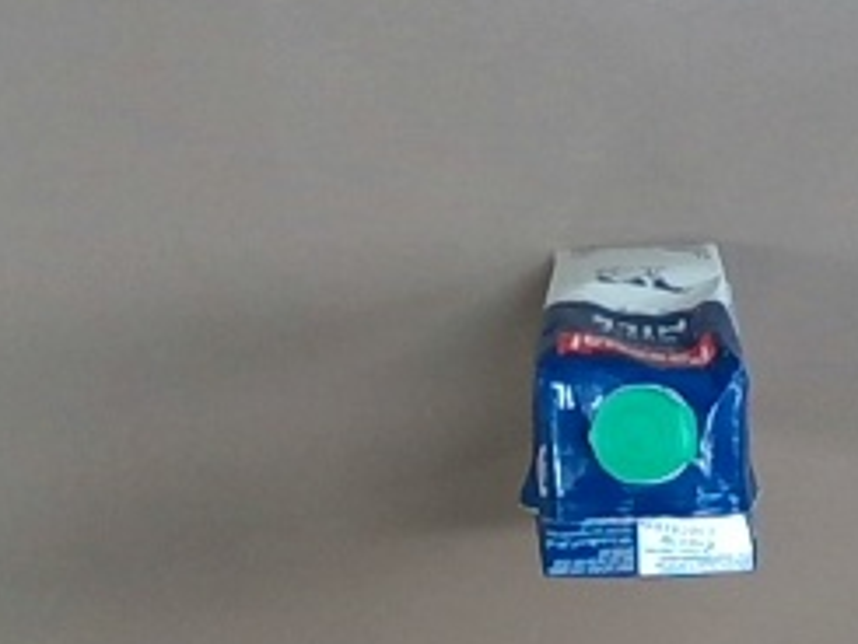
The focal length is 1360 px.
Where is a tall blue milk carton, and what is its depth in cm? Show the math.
Pixel: (639, 477)
Edges: (534, 411), (747, 411)
Size in pixels = 747 − 534 = 213 px
Actual size ≈ 7.1 cm
Distance = focal length × actual size ÷ size in pixels = 1360 × 7.1 ÷ 213 = 45.3 cm
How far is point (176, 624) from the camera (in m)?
0.677
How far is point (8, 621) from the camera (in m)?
0.680
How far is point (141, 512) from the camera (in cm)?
66.6
